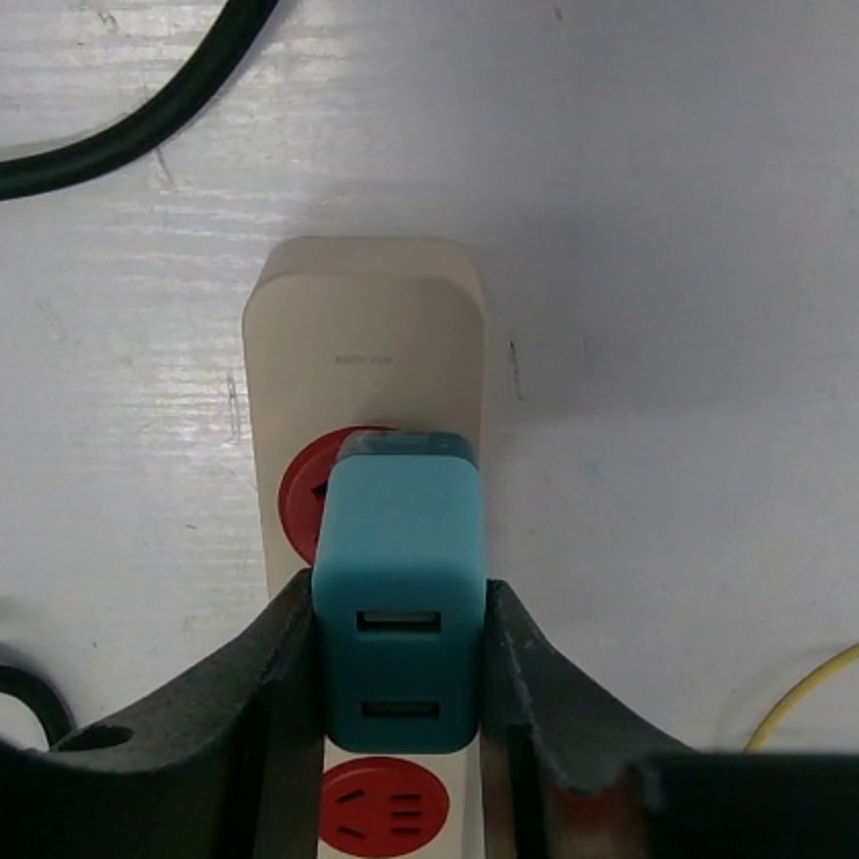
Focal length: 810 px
What's the grasp width for the teal plug at 398,585? around 0.025 meters
Check which of the teal plug at 398,585 and the beige power strip at 361,329 is farther from the camera. the beige power strip
Report the longest visible dimension of the teal plug at 398,585. around 0.055 meters
